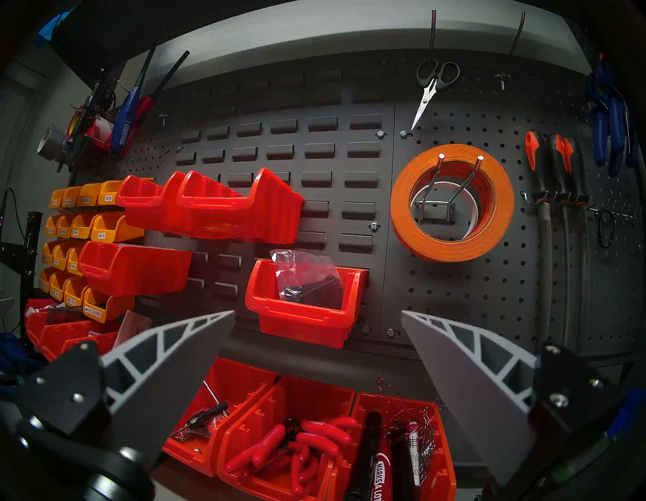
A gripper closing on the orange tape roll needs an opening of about 11.6 cm.
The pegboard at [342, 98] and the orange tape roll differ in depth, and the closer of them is the orange tape roll.
